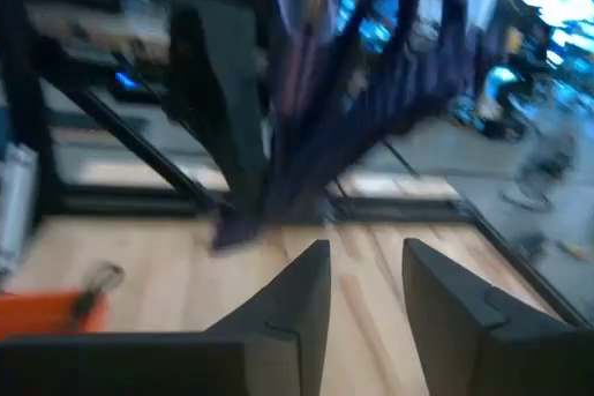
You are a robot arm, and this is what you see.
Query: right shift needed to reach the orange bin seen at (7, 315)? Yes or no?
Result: No
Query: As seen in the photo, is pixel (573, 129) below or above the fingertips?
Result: Above
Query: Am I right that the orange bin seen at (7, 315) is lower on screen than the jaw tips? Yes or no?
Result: Yes
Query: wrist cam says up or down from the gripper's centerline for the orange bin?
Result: down
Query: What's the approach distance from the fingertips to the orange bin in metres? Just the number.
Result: 0.175
